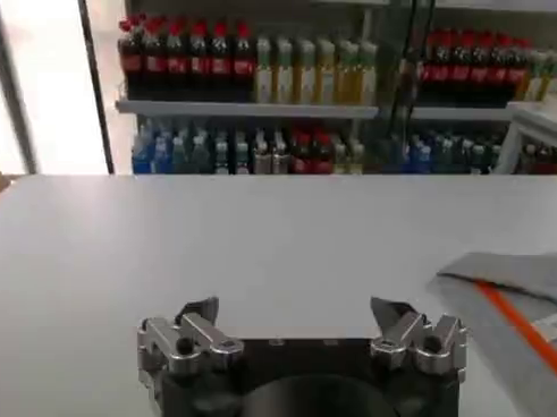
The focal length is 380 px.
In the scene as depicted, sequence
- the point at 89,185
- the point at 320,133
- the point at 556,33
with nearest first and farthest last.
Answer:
the point at 89,185, the point at 320,133, the point at 556,33

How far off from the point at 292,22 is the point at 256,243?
4.360ft

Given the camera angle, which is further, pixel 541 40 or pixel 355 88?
pixel 541 40

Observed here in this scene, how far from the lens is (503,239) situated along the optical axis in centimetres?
45.8

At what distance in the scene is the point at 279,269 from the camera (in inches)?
15.08

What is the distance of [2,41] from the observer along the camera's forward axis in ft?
5.530

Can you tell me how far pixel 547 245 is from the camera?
0.453 metres

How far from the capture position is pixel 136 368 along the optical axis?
0.887 feet

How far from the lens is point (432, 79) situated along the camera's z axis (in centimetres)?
132.0

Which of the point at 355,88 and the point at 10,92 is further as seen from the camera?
the point at 10,92

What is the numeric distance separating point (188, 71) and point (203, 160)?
30.0 centimetres

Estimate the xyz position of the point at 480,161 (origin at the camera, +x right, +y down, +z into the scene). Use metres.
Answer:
(0.783, -0.183, 1.457)

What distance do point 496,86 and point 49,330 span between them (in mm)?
1535

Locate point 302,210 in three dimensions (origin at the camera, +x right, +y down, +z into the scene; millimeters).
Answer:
(31, 2, 496)

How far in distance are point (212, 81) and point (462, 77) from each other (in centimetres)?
87.2

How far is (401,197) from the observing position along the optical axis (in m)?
0.546

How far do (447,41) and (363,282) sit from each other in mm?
1245

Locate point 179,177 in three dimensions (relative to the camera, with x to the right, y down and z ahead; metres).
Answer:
(-0.149, -0.047, 0.565)

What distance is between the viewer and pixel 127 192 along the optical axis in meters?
0.515

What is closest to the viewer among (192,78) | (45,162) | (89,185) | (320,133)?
(89,185)

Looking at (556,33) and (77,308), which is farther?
(556,33)

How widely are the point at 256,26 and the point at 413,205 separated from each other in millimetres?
1224

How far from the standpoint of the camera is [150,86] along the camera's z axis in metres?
1.249
